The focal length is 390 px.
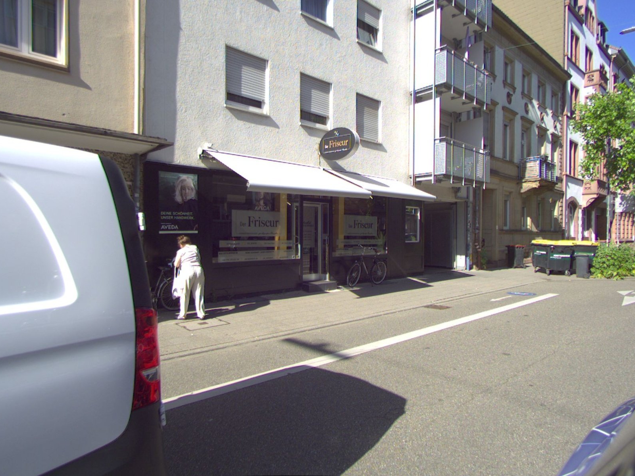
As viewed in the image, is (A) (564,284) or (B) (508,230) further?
(B) (508,230)

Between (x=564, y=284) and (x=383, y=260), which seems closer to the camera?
(x=383, y=260)

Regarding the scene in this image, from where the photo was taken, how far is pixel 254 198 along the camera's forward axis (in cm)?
940

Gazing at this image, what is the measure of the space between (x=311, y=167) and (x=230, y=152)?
228 centimetres

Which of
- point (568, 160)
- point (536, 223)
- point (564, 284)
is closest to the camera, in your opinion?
point (564, 284)

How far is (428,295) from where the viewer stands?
10.4 metres

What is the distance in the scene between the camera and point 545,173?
19.9 metres

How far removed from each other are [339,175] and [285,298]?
3691 mm

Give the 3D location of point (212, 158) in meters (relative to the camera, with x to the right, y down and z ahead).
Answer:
(-2.28, -1.66, 8.38)

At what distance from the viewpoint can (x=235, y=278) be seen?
343 inches

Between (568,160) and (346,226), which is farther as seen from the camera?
(568,160)

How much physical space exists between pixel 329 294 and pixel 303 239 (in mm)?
1528

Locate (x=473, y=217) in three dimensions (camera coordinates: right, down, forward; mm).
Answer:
(6445, -846, 16939)

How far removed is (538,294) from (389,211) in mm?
4655

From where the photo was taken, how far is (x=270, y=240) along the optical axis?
9.59 meters

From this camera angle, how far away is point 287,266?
9.89 metres

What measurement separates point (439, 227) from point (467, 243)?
1.32 m

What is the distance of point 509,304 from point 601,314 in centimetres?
166

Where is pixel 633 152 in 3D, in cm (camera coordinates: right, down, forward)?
(1224, -320, 1623)

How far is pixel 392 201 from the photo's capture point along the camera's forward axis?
12917 millimetres

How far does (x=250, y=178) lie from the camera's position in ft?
22.9

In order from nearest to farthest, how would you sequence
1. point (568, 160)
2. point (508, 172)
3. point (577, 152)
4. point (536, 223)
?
point (508, 172) → point (536, 223) → point (568, 160) → point (577, 152)

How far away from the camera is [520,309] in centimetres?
856
